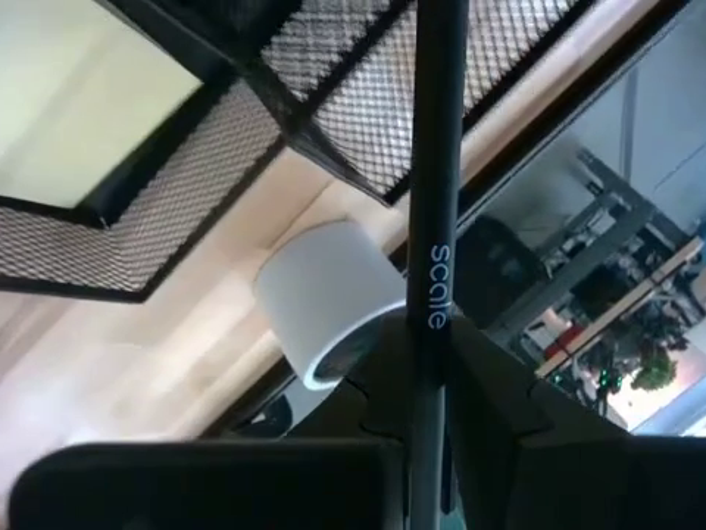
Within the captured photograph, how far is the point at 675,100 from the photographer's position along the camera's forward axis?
248.7 centimetres

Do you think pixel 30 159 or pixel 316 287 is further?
pixel 316 287

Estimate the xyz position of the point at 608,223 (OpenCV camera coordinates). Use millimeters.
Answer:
(1407, -231, 2526)

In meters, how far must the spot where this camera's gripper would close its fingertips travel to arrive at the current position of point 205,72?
0.140

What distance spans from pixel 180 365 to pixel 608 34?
1.289 feet

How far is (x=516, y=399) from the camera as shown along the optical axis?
67 millimetres

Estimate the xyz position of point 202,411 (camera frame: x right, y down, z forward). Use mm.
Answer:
(-130, 128, 428)

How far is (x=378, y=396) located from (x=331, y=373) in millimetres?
253

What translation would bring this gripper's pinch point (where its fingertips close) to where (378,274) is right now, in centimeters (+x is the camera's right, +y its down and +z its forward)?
(-0.3, -1.2, 19.6)

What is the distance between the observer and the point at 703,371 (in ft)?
8.198

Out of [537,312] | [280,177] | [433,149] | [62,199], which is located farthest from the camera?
[537,312]

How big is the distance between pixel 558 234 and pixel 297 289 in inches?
101.46

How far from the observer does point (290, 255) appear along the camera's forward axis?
30.7 cm

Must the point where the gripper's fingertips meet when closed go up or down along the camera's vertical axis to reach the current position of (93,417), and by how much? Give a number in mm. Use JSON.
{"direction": "down", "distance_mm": 85}

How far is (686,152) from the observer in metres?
2.768

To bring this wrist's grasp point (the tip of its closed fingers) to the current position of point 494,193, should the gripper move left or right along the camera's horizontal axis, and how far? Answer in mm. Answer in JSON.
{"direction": "right", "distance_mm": 99}

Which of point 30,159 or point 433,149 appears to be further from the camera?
point 30,159

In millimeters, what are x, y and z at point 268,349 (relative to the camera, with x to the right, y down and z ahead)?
(-71, 72, 413)

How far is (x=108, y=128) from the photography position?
17.7 cm

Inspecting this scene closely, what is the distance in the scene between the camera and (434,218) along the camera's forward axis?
0.089 m

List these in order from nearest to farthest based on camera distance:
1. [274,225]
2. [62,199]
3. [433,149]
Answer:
[433,149]
[62,199]
[274,225]

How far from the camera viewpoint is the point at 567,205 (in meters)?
2.586

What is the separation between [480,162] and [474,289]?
228.4 cm

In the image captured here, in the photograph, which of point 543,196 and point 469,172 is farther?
point 543,196

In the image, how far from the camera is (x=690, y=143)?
279.0 centimetres

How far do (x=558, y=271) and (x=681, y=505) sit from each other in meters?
2.710

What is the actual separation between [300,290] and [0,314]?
0.146 meters
